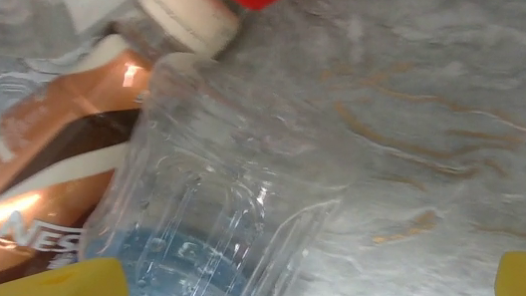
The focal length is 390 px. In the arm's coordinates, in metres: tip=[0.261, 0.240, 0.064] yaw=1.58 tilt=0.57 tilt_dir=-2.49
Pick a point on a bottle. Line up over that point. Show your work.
Bottle: pixel (57, 147)
Spot straight below the gripper: (359, 226)
Gap right in the image ≈ -0.085 m
Gap up in the image ≈ 0.031 m
Image right, in the arm's axes = (cos(yaw), sin(yaw)) = (cos(1.58), sin(1.58)) = (-0.009, 1.000)
Image up, in the arm's axes = (-sin(yaw), cos(yaw)) = (-1.000, -0.009)
Move = gap right · image right + gap up · image up = -0.085 · (-0.009, 1.000) + 0.031 · (-1.000, -0.009) = (-0.030, -0.085) m
Target = tip + move = (0.261, 0.240) + (-0.030, -0.085) = (0.231, 0.155) m
Length of the move = √((-0.030)² + (-0.085)²) = 0.090 m
Lined up already (within 0.02 m)? 0.090 ≥ 0.02, so no
